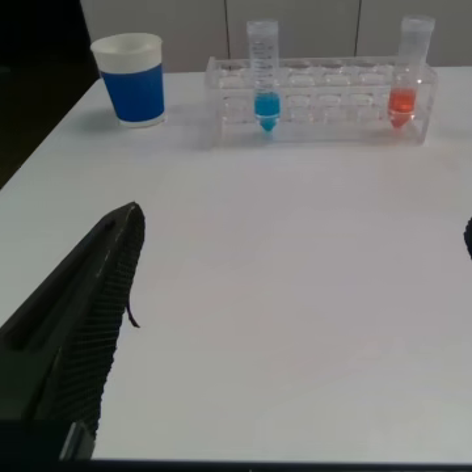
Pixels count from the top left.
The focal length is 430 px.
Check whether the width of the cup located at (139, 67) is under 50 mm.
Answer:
No
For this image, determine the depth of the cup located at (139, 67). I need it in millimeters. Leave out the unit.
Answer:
462
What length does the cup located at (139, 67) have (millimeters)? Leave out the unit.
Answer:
106
